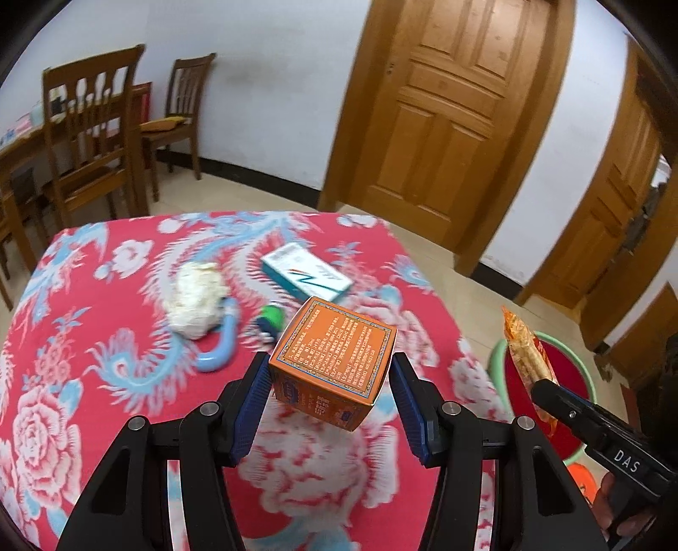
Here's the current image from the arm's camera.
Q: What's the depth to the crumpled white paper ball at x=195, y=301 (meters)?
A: The crumpled white paper ball at x=195, y=301 sits about 0.186 m away.
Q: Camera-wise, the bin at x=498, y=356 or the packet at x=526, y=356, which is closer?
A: Pretty sure it's the packet.
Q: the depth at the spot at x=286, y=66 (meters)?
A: 1.021 m or so.
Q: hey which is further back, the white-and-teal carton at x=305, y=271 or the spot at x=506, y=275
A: The spot at x=506, y=275 is further away.
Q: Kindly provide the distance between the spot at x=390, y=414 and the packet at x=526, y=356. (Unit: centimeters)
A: roughly 11.8 cm
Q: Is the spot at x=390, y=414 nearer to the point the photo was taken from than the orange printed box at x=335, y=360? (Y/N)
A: N
